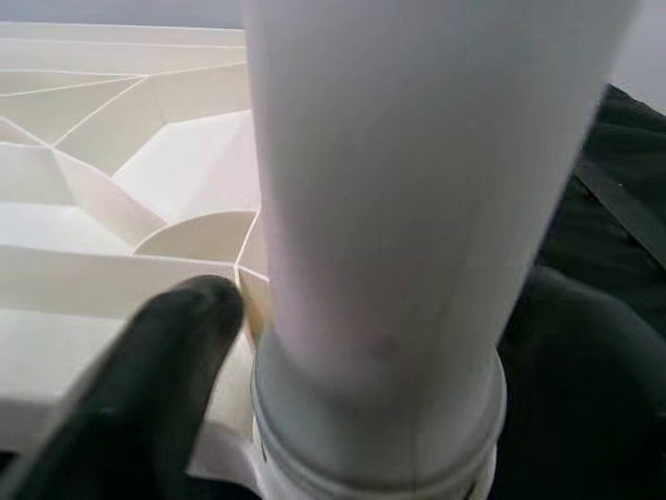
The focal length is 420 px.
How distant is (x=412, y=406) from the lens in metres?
0.06

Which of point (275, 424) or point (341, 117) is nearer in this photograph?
point (341, 117)

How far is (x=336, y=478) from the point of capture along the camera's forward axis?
6.7cm

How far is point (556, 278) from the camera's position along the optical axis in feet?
0.24

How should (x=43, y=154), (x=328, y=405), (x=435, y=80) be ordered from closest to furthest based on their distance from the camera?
1. (x=435, y=80)
2. (x=328, y=405)
3. (x=43, y=154)

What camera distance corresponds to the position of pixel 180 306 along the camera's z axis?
0.08 metres

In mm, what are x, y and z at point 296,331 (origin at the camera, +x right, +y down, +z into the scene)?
(-6, 13, 62)

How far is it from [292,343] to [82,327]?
107 mm

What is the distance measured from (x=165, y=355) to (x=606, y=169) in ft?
0.79

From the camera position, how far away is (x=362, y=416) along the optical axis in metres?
0.06

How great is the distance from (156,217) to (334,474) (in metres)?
0.14

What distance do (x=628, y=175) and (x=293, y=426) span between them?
0.756ft

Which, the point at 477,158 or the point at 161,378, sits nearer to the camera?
the point at 477,158

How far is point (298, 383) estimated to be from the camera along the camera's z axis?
65 millimetres

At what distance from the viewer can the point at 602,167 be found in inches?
8.90

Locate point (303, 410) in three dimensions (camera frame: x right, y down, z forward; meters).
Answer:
(-0.005, 0.025, 0.064)

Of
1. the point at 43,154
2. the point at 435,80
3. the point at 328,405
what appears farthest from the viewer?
the point at 43,154

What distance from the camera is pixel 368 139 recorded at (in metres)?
0.04

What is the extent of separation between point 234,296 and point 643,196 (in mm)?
209

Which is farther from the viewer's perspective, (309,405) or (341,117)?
(309,405)

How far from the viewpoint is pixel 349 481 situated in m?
0.07

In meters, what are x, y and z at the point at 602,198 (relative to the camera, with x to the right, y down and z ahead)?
(0.131, -0.023, 0.203)
